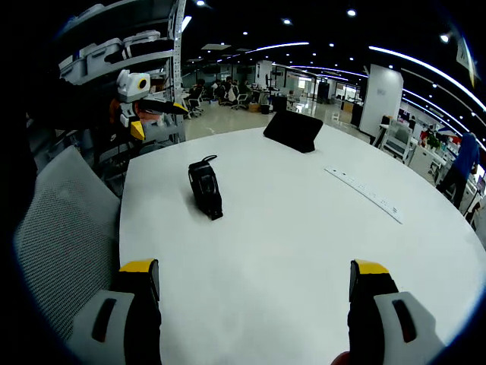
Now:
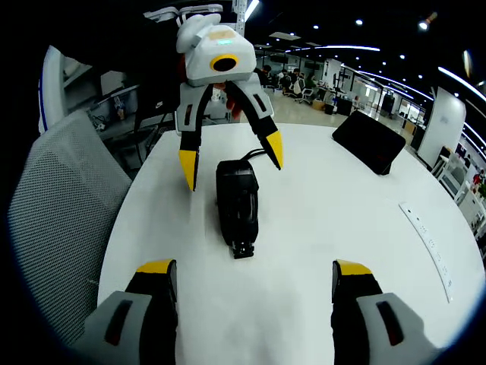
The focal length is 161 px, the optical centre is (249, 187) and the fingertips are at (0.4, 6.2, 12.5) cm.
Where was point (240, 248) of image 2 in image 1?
[214, 211]
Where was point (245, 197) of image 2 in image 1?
[209, 178]
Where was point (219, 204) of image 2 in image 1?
[194, 190]
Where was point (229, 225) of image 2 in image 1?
[204, 200]
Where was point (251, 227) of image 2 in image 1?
[217, 197]
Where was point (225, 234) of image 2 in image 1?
[202, 208]
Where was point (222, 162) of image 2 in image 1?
[191, 164]
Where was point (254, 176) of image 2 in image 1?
[211, 167]
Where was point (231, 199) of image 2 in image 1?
[202, 182]
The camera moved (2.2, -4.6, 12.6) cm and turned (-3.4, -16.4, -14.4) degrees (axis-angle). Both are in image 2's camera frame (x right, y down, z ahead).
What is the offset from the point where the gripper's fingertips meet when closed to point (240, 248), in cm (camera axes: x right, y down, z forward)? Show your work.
In image 1: (214, 211)
Lens distortion: small
Corrected for the turn = (214, 211) rotated by (3.4, 16.4, 14.4) degrees = (257, 197)
Parallax in y = 197 - 248 = -51 px
Pixels from centre = 197 - 187 = 10 px
Depth = (focal length · move down - pixels from centre · move ahead) / parallax = (161 · (-4.6) - 10 · 12.6) / (-51) = (-740.6 - 126) / (-51) = -866.6 / (-51) = 17.0 cm
Right of the camera ≈ -1.0 cm
Down from the camera ≈ 6.8 cm
From the fingertips = (right, down, depth) - fingertips = (-1.0, 6.8, 17.0) - (0.4, 6.2, 12.5) = (-1.4, 0.6, 4.5) cm
Between the fingers? no
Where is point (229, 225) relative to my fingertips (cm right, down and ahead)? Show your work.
In image 1: (204, 200)
Lens distortion: small
Corrected for the turn = (204, 200) rotated by (3.4, 16.4, 14.4) degrees = (250, 185)
Parallax in y = 185 - 225 = -40 px
Pixels from centre = 185 - 187 = -2 px
Depth = (focal length · move down - pixels from centre · move ahead) / parallax = (161 · (-4.6) - (-2) · 12.6) / (-40) = (-740.6 - (-25.2)) / (-40) = -715.4 / (-40) = 17.9 cm
Right of the camera ≈ -2.2 cm
Down from the camera ≈ 4.4 cm
From the fingertips = (right, down, depth) - fingertips = (-2.2, 4.4, 17.9) - (0.4, 6.2, 12.5) = (-2.6, -1.8, 5.4) cm
Between the fingers? no
